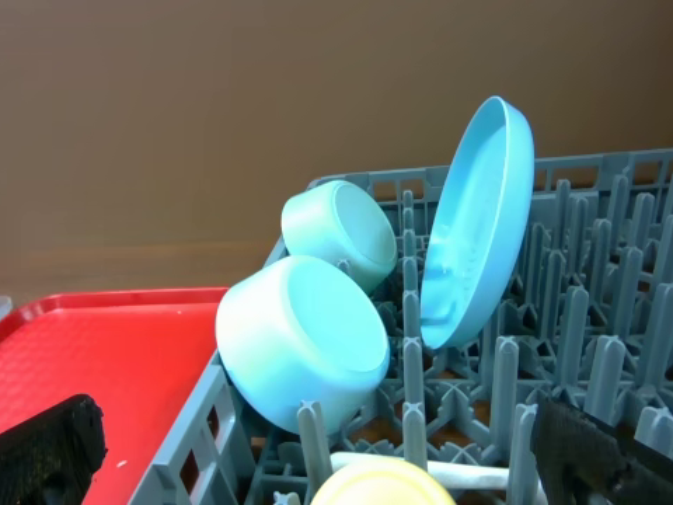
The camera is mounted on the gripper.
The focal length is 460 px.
**Would the jaws have to travel up or down in the wrist-cam image to be aimed directly at the yellow cup seen at 384,481?**
Should be down.

**Before grasping the red tray seen at 117,345, does the gripper need to go left? (Y/N)**
Y

**How far do I shift left or right to line up with the yellow cup seen at 384,481?**
I'd say 2.5 cm right.

**How far to go forward till I'm level with the red tray seen at 117,345?**
That'd be 30.8 cm.

**how far is the yellow cup seen at 384,481 in front of gripper along the direction its pointing**
Still 4.7 cm.

